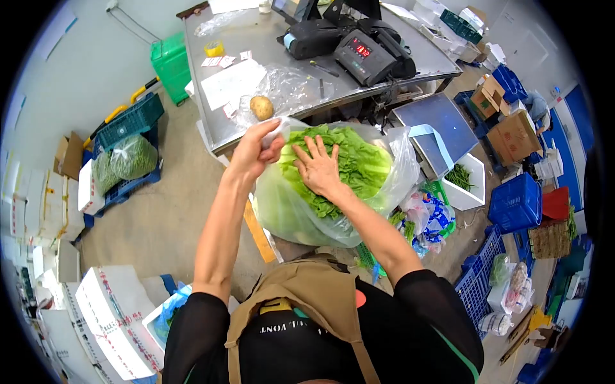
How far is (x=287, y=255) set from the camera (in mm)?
741

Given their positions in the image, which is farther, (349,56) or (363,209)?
(349,56)

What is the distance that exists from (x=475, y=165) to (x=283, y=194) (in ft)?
6.266

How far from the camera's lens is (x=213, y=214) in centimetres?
31.8

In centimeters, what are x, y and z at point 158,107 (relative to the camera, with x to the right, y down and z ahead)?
(-124.2, -76.4, 128.7)

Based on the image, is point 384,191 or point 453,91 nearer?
point 384,191

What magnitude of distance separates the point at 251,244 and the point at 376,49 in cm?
136.1

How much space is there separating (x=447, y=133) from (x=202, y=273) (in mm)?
1341

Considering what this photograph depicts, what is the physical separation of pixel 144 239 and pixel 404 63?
2.232 m

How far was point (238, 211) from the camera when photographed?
33.4 cm

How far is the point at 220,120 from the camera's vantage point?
65.6 cm

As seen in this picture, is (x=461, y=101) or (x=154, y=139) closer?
(x=154, y=139)

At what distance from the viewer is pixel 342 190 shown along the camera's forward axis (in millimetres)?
426

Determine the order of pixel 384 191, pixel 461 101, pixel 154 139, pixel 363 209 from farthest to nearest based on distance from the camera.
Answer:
1. pixel 461 101
2. pixel 154 139
3. pixel 384 191
4. pixel 363 209

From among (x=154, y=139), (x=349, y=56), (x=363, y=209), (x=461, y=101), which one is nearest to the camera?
(x=363, y=209)

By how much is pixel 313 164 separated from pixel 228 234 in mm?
248

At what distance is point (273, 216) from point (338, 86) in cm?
56.6

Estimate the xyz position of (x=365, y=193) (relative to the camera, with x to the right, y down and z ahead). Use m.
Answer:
(0.175, -0.003, 0.506)

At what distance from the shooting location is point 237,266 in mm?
1288

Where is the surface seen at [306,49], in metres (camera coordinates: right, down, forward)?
(0.032, -0.625, 0.684)

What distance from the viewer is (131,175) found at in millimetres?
1134

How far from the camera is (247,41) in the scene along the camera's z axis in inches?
31.72

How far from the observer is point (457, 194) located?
1.242m
